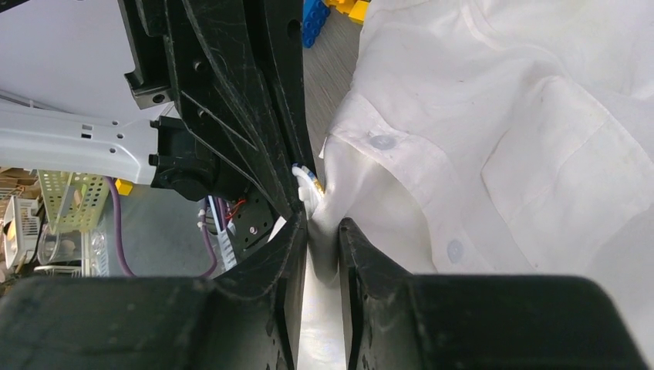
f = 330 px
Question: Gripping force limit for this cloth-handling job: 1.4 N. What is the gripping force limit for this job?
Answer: The gripping force limit is 1.4 N.

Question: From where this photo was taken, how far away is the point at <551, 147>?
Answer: 10.3 inches.

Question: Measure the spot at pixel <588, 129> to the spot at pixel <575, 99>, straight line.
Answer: 1.0 inches.

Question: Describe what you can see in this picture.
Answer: A black gripper pinches a piece of white cloth, with another robot arm, a basket and some cables in the background.

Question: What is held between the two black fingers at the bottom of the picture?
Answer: White cloth

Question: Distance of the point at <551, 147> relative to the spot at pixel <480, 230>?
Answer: 3.4 inches.

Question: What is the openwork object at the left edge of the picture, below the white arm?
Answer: A pale yellow-green plastic basket

